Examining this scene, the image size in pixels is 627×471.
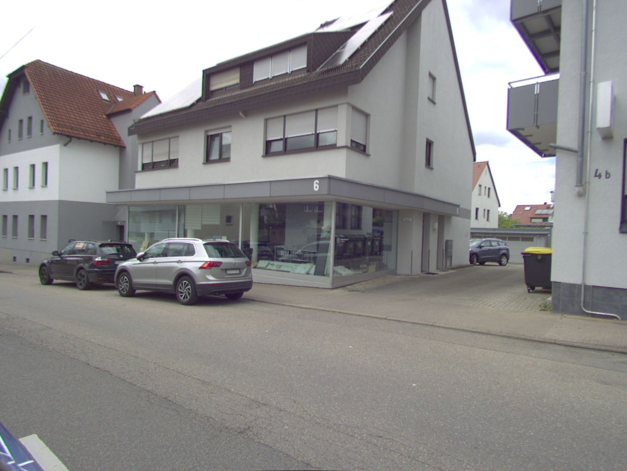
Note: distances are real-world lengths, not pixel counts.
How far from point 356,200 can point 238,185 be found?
13.5ft

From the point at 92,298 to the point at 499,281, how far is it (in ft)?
46.5

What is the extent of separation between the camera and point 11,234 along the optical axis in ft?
87.5

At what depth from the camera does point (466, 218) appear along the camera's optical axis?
22109 millimetres

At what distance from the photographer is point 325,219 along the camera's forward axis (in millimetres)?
13063

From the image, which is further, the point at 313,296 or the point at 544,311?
the point at 313,296

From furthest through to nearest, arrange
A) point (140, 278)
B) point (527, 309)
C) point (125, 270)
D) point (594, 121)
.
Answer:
point (125, 270), point (140, 278), point (527, 309), point (594, 121)

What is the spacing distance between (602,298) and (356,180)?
22.4ft

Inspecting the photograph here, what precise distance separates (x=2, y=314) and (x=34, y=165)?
2192 cm

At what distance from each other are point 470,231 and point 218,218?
14.6 metres

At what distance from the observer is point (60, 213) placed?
75.9 ft

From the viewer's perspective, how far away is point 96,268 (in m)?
12.5

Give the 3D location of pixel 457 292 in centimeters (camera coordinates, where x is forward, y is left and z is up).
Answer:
(1213, -443, -169)

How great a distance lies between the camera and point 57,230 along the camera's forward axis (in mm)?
23062

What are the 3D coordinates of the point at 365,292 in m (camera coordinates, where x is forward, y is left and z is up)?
(12.11, -1.60, -1.70)

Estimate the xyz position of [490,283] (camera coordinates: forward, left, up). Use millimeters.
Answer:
(14449, -6443, -1722)

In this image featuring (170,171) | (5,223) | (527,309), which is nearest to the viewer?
(527,309)

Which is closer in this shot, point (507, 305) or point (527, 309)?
point (527, 309)

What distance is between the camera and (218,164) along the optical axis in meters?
16.2

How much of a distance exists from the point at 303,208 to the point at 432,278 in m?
6.04

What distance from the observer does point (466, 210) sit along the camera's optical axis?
72.1ft

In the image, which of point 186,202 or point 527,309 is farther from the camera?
point 186,202

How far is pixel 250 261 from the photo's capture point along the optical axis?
34.1 ft
